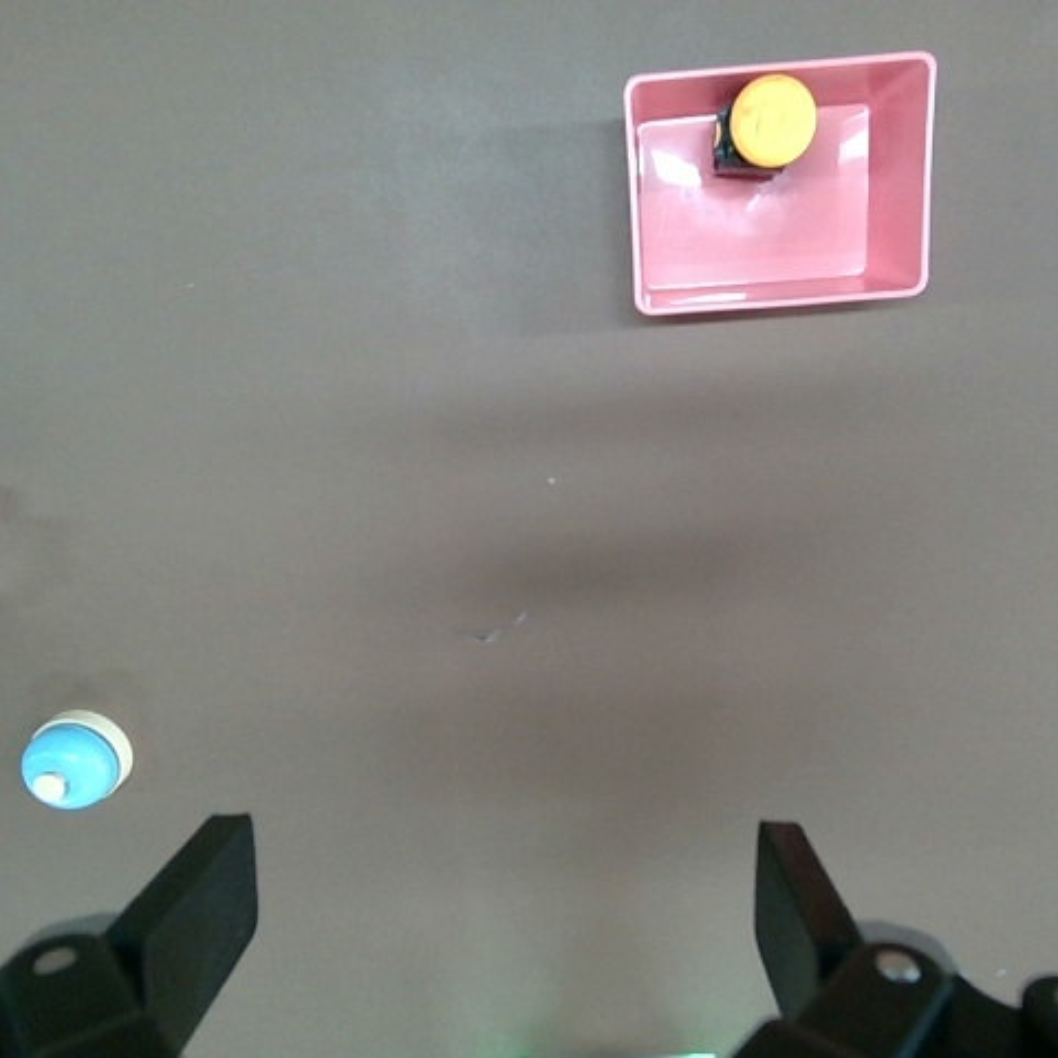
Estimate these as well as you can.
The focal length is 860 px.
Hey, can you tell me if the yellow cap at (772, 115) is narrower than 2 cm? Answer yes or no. no
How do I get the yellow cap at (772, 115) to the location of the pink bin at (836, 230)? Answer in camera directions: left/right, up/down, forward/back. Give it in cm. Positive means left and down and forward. (-5.7, 2.1, 9.0)
